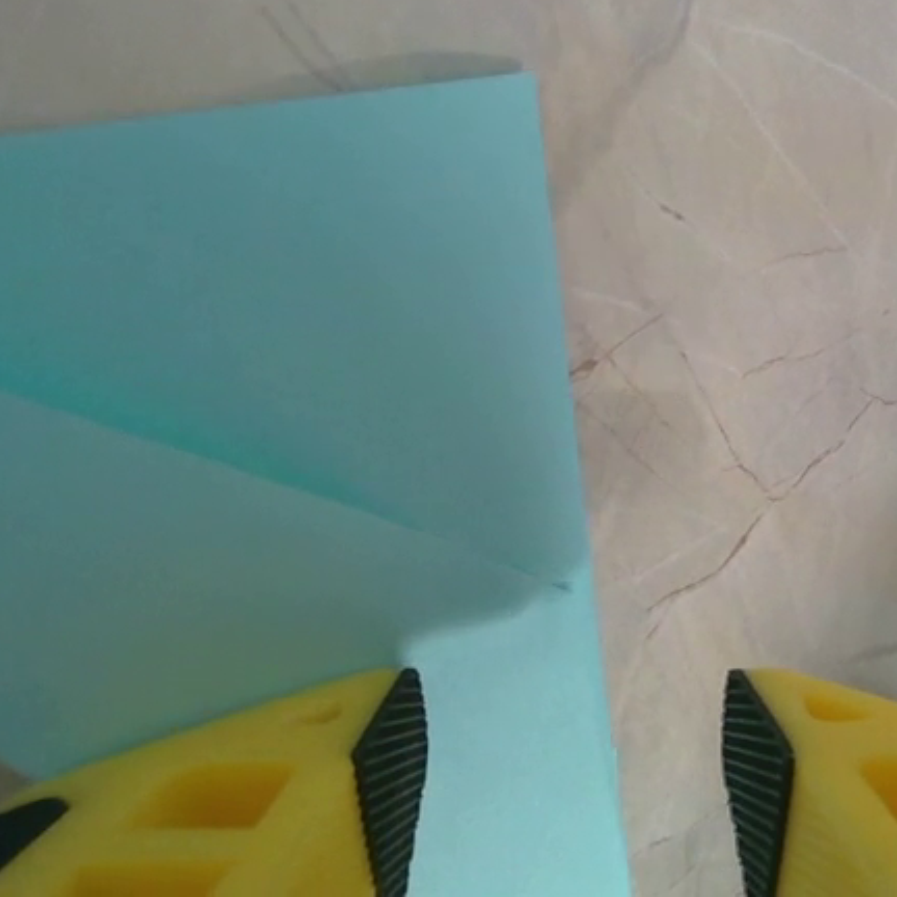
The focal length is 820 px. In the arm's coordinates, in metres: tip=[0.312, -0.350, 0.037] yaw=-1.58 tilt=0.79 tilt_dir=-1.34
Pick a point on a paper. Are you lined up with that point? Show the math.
Paper: at (248, 451)
Going straight down, the gripper lands at: (485, 653)
Error right in the image: about -0.026 m
Error up in the image: about 0.035 m
Image right, in the arm's axes = (cos(yaw), sin(yaw)) = (cos(-1.58), sin(-1.58)) = (-0.009, -1.000)
Image up, in the arm's axes = (-sin(yaw), cos(yaw)) = (1.000, -0.009)
Move = error right * image right + error up * image up = -0.026 * (-0.009, -1.000) + 0.035 * (1.000, -0.009) = (0.035, 0.026) m
Goal = tip + move = (0.312, -0.350) + (0.035, 0.026) = (0.347, -0.324) m
Length of the move = sqrt(0.035^2 + 0.026^2) = 0.044 m
Lined up (within 0.02 m)? 0.044 >= 0.02, so no
